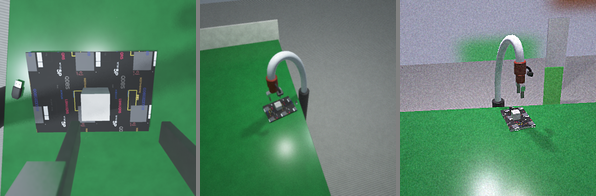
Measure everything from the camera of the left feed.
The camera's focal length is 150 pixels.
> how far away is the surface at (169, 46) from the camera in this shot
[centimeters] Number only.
26.4
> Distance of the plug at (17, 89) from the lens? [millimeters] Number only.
274
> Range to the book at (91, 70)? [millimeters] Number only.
260
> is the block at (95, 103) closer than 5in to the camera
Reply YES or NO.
NO
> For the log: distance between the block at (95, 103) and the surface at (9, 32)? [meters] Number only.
0.195
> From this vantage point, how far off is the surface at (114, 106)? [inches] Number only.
11.0
